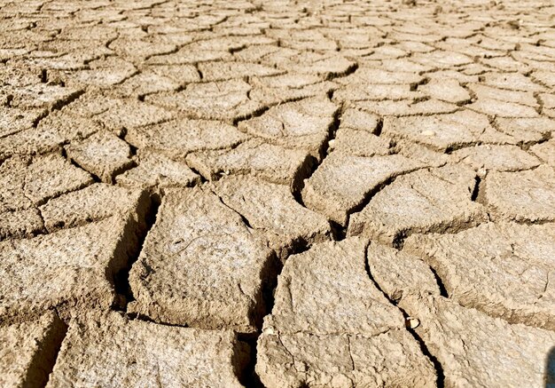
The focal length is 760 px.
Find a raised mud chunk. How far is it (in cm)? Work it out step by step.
Pixel: (201, 265)
Edge pixels: (160, 206), (246, 330)
Apparent span = √((246 - 160)² + (330 - 206)²) = 151 px
Physical span ≈ 20.0 cm
Depth = focal length · physical span / apparent span = 760 · 20.0 / 151 = 100.7 cm
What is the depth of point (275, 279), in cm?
102.0
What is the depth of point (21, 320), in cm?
91.6
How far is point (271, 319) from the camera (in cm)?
94.1
